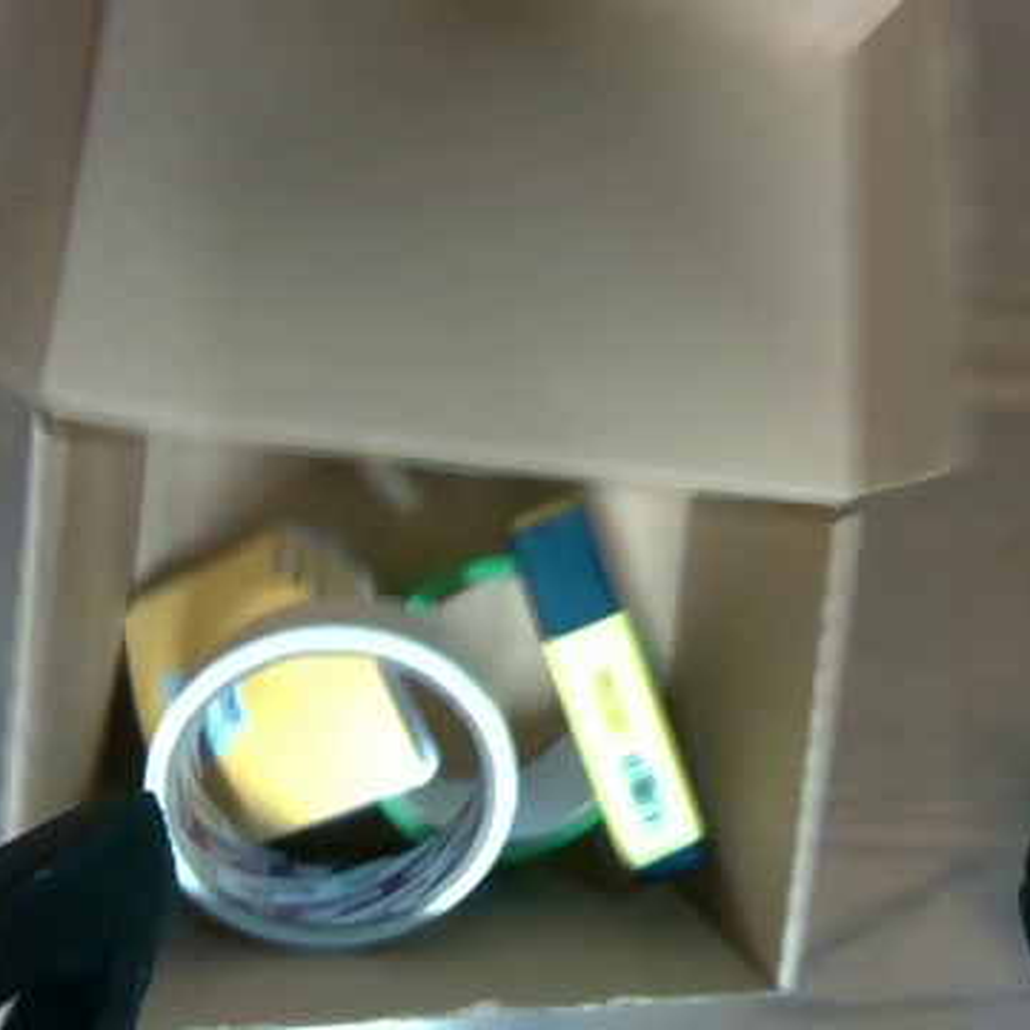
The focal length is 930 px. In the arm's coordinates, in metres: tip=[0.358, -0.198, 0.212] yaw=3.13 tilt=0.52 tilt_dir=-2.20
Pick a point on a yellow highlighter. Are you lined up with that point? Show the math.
Yellow highlighter: pixel (593, 656)
Where the gripper would land: (418, 645)
Offset right in the image ≈ 0.051 m
Offset up in the image ≈ -0.010 m
Image right, in the arm's axes = (cos(yaw), sin(yaw)) = (cos(3.13), sin(3.13)) = (-1.000, 0.012)
Image up, in the arm's axes = (-sin(yaw), cos(yaw)) = (-0.012, -1.000)
Move = offset right · image right + offset up · image up = 0.051 · (-1.000, 0.012) + (-0.010) · (-0.012, -1.000) = (-0.051, 0.011) m
Goal = tip + move = (0.358, -0.198) + (-0.051, 0.011) = (0.307, -0.187) m
Distance to move = √((-0.051)² + 0.011²) = 0.052 m
Lined up (within 0.02 m)? 0.052 ≥ 0.02, so no
